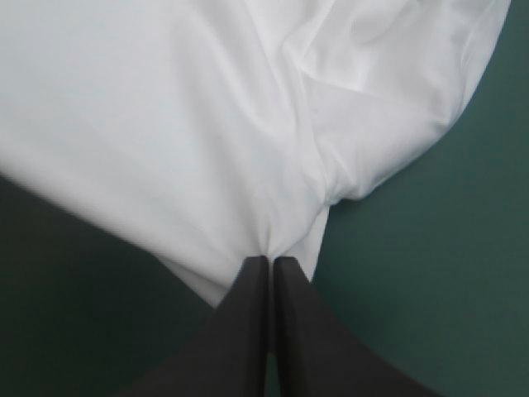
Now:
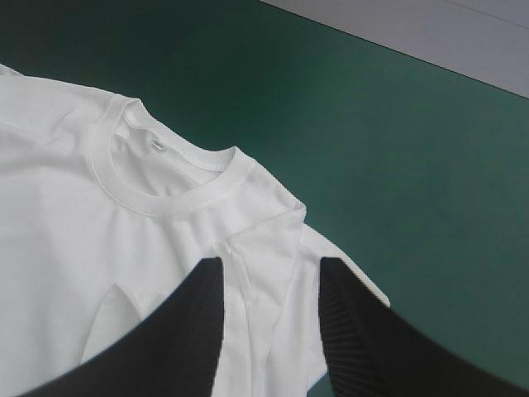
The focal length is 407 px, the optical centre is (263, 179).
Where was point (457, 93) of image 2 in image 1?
out of view
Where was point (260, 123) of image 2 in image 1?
out of view
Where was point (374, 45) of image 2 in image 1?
out of view
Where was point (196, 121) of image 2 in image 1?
out of view
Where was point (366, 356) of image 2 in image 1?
on the gripper
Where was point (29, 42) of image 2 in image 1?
out of view
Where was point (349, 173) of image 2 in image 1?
out of view
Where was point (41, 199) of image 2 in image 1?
out of view
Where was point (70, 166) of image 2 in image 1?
out of view
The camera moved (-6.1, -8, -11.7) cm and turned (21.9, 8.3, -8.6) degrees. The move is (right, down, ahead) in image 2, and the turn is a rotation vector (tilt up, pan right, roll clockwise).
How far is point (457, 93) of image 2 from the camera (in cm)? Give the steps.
In image 1: out of view, so can't triangulate
Estimated depth ≈ 54.9 cm
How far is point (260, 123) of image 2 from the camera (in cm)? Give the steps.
In image 1: out of view, so can't triangulate
Estimated depth ≈ 48.9 cm
